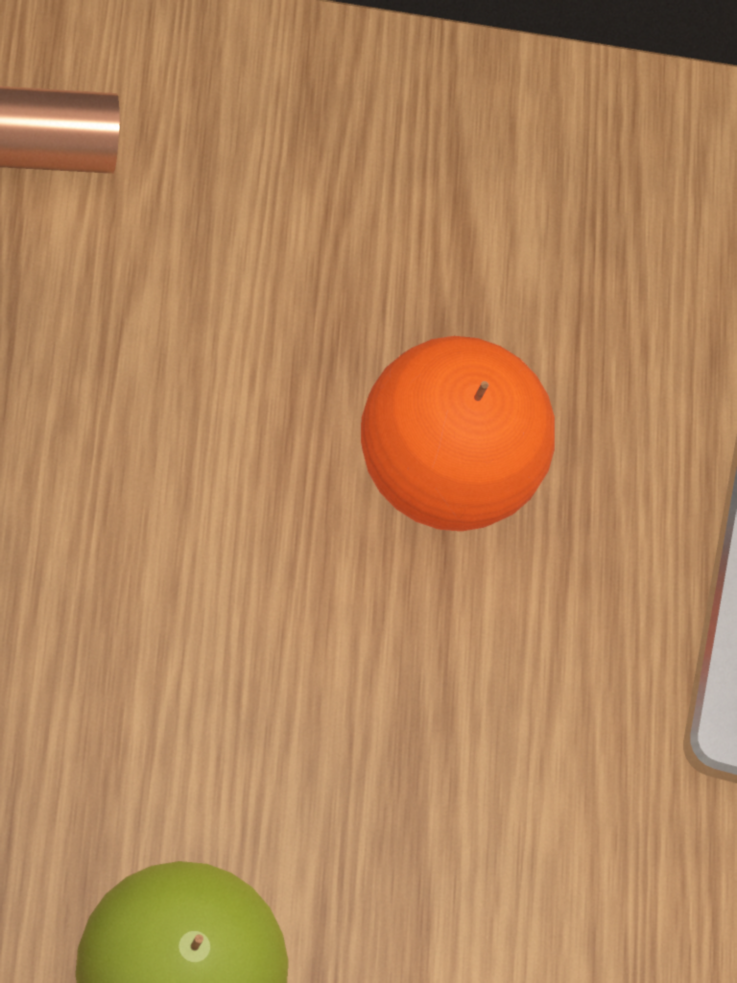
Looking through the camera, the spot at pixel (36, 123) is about 918 mm away.
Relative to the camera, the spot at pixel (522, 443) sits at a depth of 877 mm.
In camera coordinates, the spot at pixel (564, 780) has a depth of 894 mm.
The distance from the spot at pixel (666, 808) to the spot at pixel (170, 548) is 181 mm.
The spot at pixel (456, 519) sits 886 mm from the camera.
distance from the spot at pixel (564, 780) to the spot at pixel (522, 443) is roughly 111 mm
